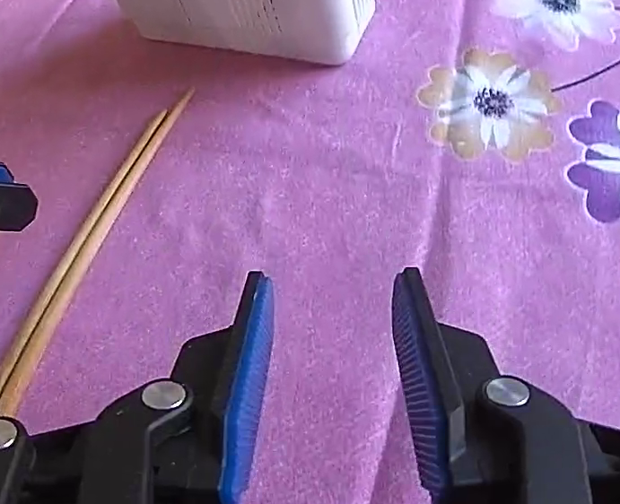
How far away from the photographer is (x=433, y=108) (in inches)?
9.04

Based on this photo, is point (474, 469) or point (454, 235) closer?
point (474, 469)

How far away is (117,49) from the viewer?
29.3 centimetres

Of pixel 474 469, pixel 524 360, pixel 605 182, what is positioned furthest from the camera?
pixel 605 182

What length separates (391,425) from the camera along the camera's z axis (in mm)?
176

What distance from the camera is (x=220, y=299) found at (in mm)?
209

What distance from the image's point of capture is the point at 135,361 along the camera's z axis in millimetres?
203

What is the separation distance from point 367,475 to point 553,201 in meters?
0.122

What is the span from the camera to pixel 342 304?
199 millimetres

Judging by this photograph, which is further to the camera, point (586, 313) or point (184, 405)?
point (586, 313)

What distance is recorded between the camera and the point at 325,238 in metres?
0.212

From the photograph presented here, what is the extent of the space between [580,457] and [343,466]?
0.381ft

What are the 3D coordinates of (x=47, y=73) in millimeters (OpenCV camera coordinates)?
(-162, -103, 298)

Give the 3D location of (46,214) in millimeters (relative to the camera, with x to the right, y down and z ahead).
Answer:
(-127, -14, 246)

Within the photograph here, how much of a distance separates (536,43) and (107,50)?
0.782ft

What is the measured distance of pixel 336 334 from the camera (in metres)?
0.194

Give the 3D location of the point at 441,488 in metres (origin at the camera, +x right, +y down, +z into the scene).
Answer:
(0.018, 0.034, 0.072)

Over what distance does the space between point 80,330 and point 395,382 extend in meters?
0.127

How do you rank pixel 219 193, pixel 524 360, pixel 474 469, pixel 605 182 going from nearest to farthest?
pixel 474 469 < pixel 524 360 < pixel 605 182 < pixel 219 193

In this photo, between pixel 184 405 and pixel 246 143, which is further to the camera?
pixel 246 143

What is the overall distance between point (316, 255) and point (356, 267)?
1.7cm

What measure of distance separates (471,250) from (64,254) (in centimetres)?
17.3

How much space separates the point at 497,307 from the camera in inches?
7.31
